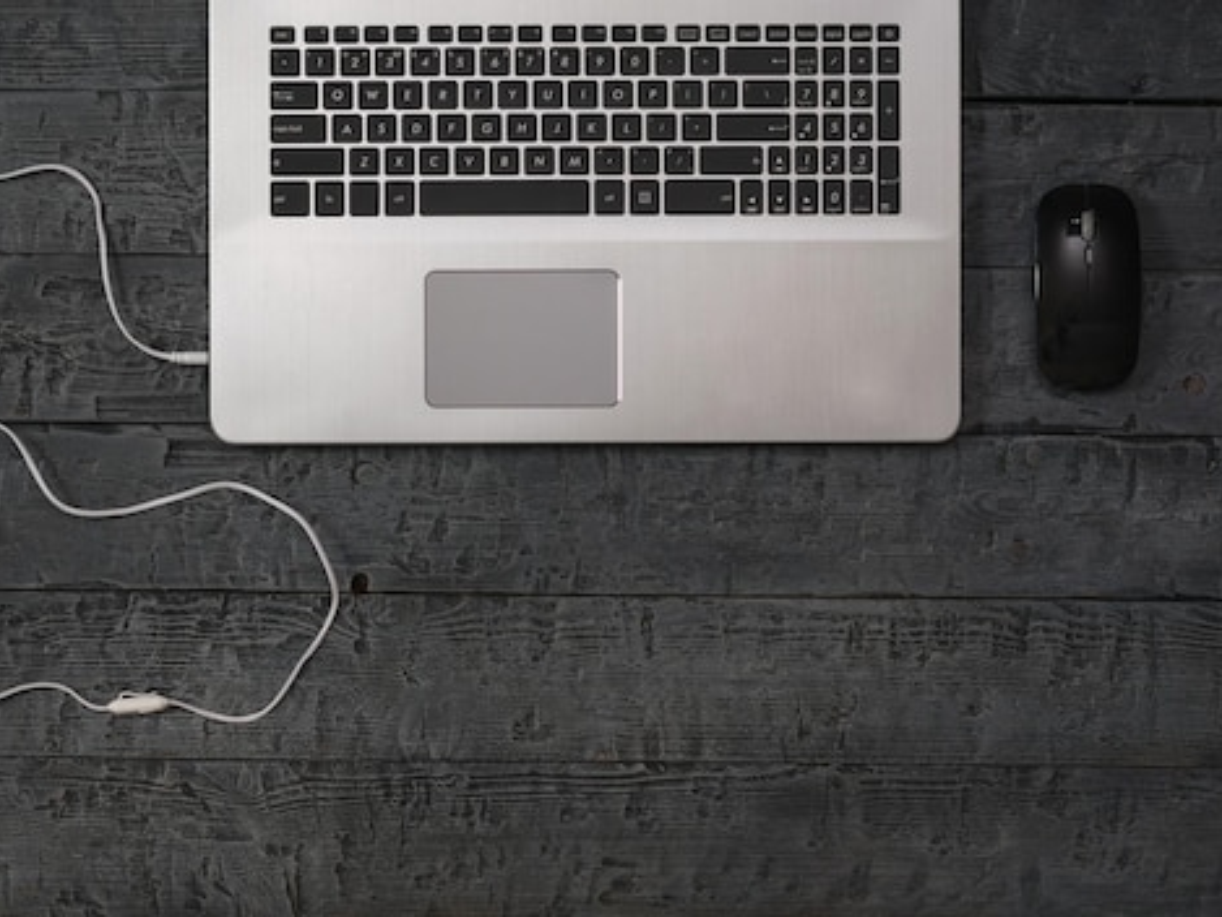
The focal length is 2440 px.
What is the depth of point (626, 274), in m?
1.330
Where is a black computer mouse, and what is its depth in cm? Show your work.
Pixel: (1087, 285)
Edge pixels: (1087, 186), (1087, 386)
Size in the image = 386 − 186 = 200 px
True size ≈ 10.9 cm
Depth = focal length × true size / size in the image = 2440 × 10.9 / 200 = 133.0 cm
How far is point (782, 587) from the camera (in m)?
1.351
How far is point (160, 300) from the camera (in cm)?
136.0
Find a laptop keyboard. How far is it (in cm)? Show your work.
Pixel: (587, 118)
Edge pixels: (274, 123), (900, 118)
Size in the image = √((900 − 274)² + (123 − 118)²) = 626 px
True size ≈ 34.2 cm
Depth = focal length × true size / size in the image = 2440 × 34.2 / 626 = 133.3 cm
